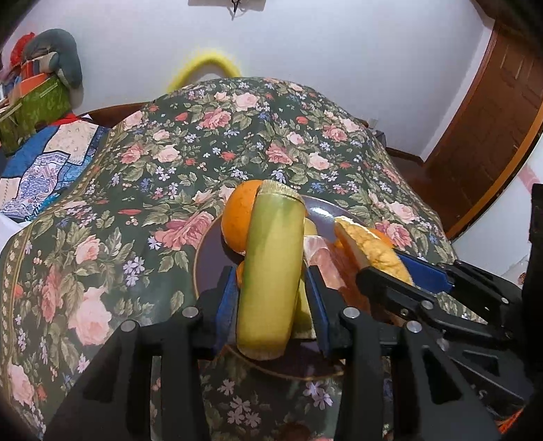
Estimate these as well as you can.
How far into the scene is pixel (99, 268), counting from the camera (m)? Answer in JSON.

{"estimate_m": 0.138}

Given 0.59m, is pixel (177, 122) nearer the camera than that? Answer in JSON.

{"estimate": true}

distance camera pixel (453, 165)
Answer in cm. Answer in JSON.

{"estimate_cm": 140.4}

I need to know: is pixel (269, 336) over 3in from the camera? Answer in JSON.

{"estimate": true}

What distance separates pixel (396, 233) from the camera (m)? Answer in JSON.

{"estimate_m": 0.250}

